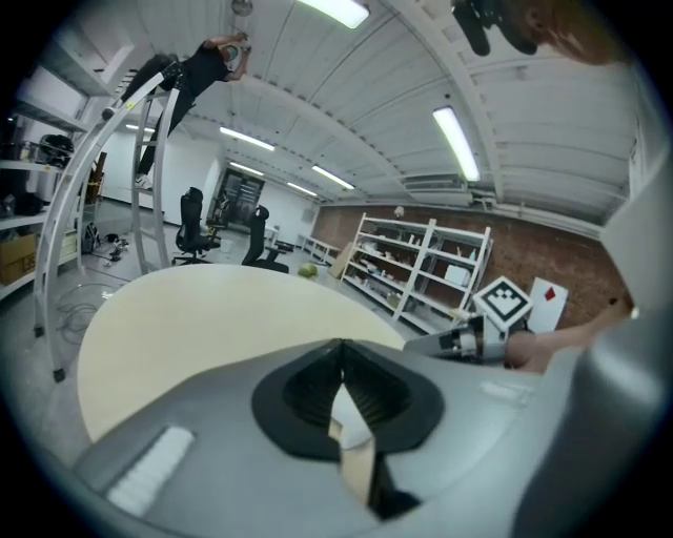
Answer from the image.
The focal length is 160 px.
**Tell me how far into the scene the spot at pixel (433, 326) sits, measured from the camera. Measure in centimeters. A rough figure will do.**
231

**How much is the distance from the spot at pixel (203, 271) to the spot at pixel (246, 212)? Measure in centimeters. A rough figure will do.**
491

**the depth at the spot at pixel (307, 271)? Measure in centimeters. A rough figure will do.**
327

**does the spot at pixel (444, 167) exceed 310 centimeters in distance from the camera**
Nope

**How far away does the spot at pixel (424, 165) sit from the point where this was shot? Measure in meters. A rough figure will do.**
2.25

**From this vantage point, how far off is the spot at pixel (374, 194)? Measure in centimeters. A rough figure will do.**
446

